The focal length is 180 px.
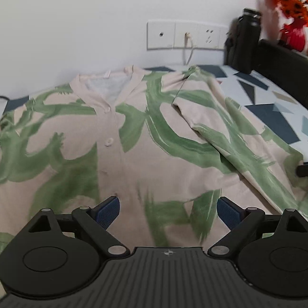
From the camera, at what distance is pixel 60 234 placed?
66mm

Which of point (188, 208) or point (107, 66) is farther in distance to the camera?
point (107, 66)

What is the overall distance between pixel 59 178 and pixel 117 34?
0.434 m

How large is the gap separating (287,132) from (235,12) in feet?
1.570

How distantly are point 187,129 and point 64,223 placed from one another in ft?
0.798

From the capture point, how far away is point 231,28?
0.480 meters

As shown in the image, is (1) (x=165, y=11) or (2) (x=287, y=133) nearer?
(2) (x=287, y=133)

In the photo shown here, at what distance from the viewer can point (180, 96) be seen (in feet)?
1.109

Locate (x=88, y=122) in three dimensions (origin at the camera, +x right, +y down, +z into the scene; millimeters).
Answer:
(-117, -56, 299)

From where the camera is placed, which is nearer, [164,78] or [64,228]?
[64,228]

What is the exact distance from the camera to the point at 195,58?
0.544m

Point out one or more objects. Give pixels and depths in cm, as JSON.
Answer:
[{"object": "green-patterned button shirt", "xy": [110, 151], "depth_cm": 25.5}]

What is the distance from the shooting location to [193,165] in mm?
240

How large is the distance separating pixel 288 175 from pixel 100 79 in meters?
0.490

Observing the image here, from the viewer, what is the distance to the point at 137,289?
0.137 ft

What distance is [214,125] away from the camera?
0.298 m

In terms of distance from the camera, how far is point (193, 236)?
0.172 metres

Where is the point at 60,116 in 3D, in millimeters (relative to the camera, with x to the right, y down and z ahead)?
(-188, -76, 319)
